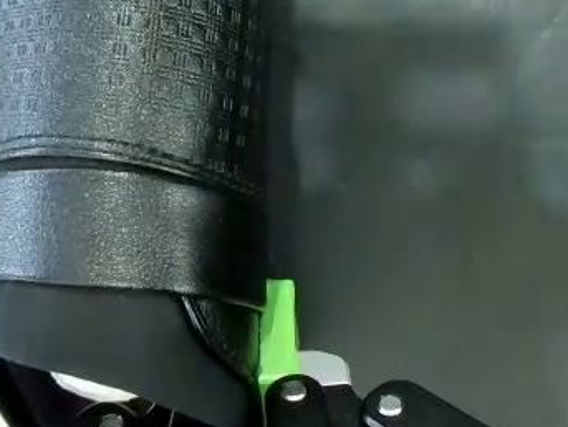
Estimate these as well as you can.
The point at <169, 108> sits 0.100 m from the camera.
The distance between the lens and the point at <365, 326> is 0.217 m.
Straight-line distance, the point at <171, 209> to the point at <396, 412>: 0.054 m.
